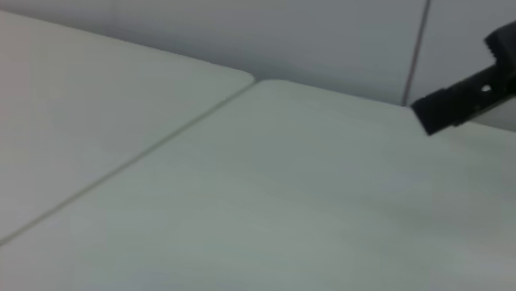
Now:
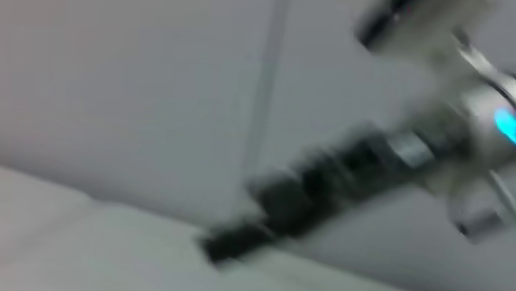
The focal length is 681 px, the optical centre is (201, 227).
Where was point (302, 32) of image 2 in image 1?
out of view
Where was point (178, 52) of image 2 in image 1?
out of view
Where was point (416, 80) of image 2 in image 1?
out of view
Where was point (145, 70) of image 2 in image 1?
out of view
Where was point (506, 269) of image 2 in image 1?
out of view
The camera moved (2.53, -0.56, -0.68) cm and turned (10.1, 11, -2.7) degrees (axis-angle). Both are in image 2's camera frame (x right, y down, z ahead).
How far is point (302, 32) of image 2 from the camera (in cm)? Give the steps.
In image 1: out of view, so can't triangulate
Depth ≈ 75.1 cm
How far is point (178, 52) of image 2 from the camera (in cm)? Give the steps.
In image 1: out of view, so can't triangulate
Depth ≈ 79.4 cm
